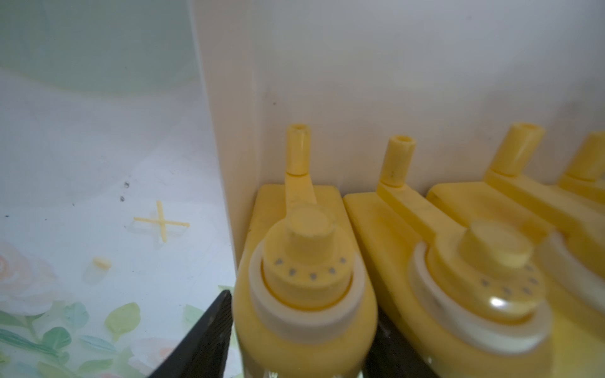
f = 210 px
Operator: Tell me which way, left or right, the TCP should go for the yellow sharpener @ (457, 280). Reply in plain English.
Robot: The yellow sharpener @ (457, 280) lies to the gripper's right.
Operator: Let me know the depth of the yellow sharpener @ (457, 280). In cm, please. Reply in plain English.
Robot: The distance between the lens and the yellow sharpener @ (457, 280) is 5.7 centimetres.
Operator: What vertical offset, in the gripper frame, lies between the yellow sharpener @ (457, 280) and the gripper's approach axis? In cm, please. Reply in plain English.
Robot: The TCP, moving up or down in the tool frame to center on the yellow sharpener @ (457, 280), needs to go 4.1 centimetres up.
